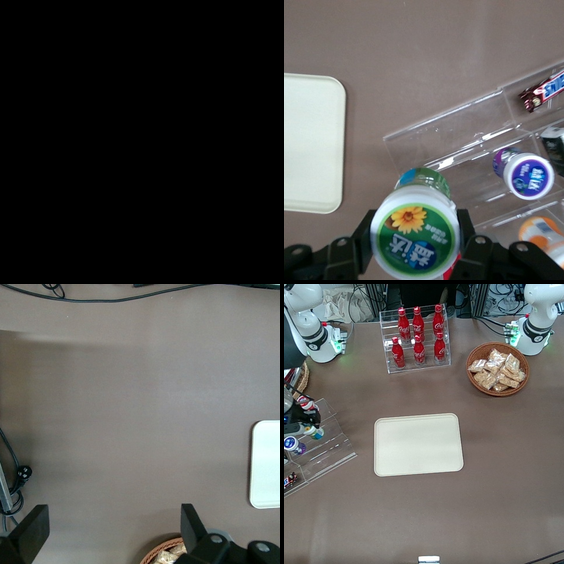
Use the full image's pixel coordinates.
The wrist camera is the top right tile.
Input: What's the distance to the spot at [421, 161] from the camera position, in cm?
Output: 43.7 centimeters
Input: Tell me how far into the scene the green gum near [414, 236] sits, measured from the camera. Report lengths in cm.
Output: 13.2 centimeters
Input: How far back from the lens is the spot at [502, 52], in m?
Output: 0.409 meters
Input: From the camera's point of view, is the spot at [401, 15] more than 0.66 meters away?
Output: no
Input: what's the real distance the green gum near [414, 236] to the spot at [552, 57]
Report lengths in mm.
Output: 420 millimeters
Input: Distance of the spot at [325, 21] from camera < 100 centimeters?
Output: yes
